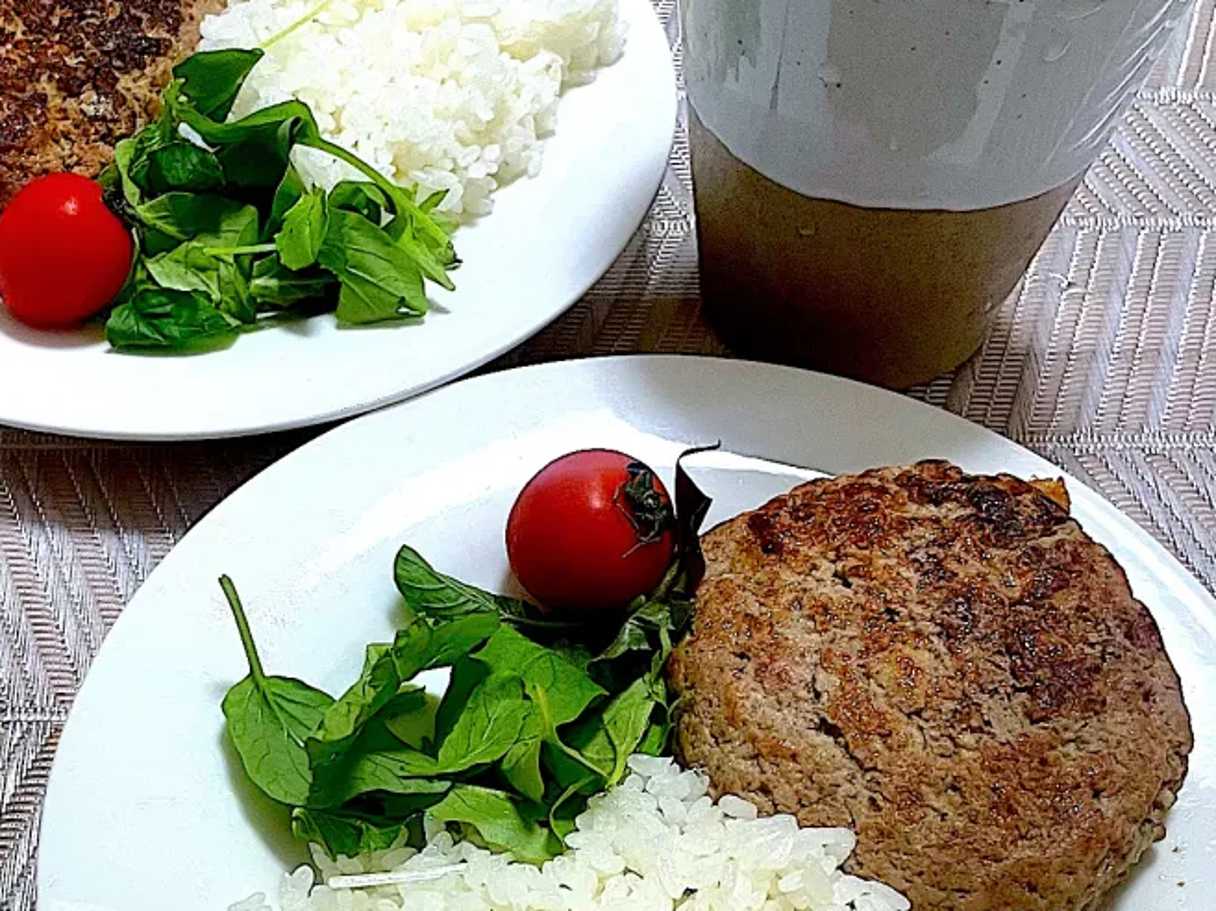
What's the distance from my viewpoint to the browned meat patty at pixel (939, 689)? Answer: About 41.3 cm
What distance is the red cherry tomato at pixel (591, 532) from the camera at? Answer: About 43.7 cm
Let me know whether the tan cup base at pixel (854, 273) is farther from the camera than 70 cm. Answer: No
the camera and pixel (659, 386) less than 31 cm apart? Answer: No
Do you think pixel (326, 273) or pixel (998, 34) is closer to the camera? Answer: Pixel (998, 34)
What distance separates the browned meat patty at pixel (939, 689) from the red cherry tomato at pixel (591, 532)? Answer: About 6.6 cm
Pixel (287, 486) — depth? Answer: About 45.5 cm
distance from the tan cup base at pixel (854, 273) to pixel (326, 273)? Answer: About 10.2 cm
